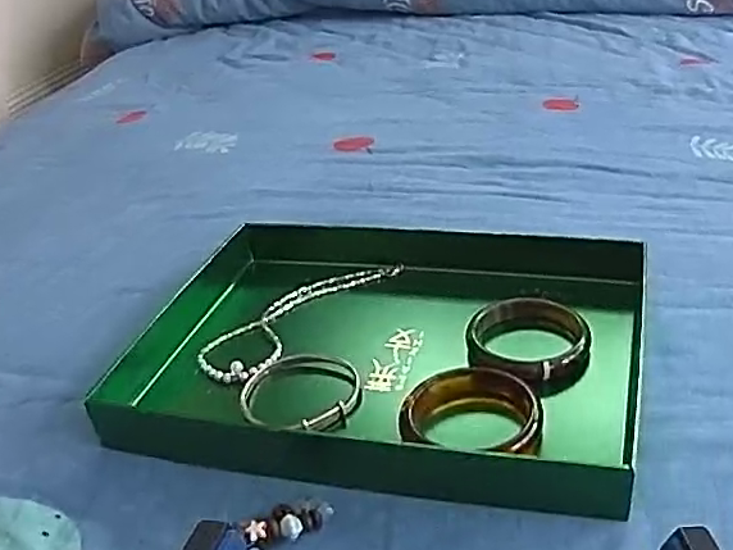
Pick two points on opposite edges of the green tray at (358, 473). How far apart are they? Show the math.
Actual span ≈ 31.0 cm
Edge pixels: (127, 347), (641, 382)
Span in pixels = √((641 - 127)² + (382 - 347)²) = 515 px
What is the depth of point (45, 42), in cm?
156.7
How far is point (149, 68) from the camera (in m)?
1.23
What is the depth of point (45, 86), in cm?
158.9
